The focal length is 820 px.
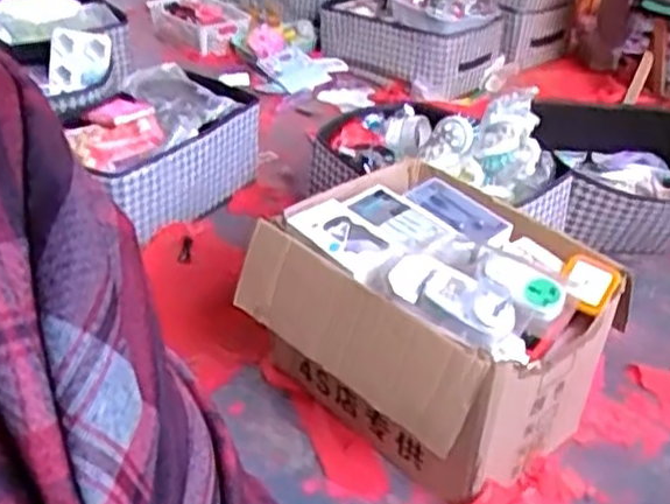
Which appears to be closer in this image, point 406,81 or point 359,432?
point 359,432

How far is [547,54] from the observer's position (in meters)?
2.686

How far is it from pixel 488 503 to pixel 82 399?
90.7cm

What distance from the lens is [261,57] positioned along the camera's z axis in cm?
248.3

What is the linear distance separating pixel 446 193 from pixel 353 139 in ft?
1.850

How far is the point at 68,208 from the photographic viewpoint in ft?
0.644

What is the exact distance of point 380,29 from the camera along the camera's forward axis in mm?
2552

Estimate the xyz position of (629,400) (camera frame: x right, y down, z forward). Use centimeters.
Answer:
(46.8, 23.6, 129.2)

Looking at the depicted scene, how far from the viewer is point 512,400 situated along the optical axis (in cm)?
93.9

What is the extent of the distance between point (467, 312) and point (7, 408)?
794mm

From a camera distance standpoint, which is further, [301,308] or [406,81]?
[406,81]

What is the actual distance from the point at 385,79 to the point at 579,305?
155.7cm

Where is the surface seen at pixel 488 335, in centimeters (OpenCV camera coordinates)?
(17.0, 9.2, 89.9)

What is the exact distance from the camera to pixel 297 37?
8.838 ft

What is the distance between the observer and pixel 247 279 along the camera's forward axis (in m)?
1.127

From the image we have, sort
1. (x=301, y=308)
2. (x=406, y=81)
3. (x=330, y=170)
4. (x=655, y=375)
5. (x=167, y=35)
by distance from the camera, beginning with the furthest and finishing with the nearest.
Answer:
(x=167, y=35) > (x=406, y=81) > (x=330, y=170) > (x=655, y=375) > (x=301, y=308)

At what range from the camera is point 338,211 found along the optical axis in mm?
1108

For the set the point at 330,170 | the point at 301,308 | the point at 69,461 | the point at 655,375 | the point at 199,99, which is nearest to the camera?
the point at 69,461

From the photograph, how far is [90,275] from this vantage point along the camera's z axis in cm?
19.4

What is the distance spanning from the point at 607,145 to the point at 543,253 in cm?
93.0

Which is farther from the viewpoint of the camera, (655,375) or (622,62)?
(622,62)

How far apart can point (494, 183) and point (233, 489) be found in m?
1.241

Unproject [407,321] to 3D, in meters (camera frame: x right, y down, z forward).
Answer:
(0.084, 0.080, 0.945)
